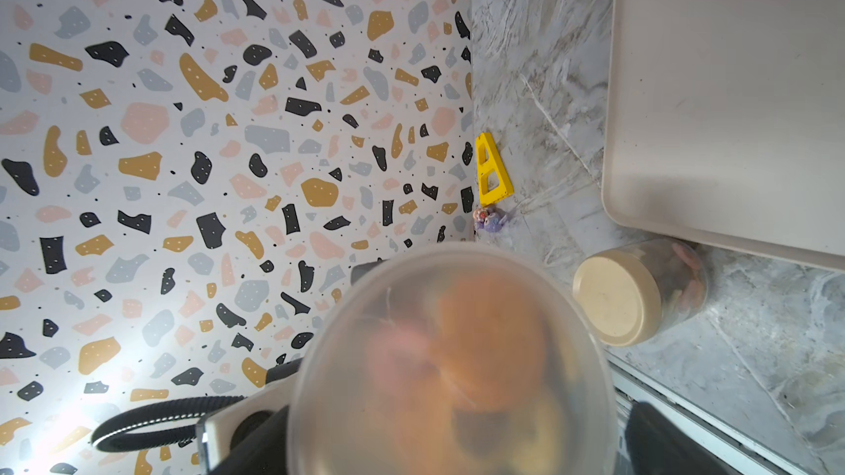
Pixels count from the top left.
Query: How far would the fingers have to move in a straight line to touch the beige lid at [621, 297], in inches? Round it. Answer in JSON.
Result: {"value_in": 9}
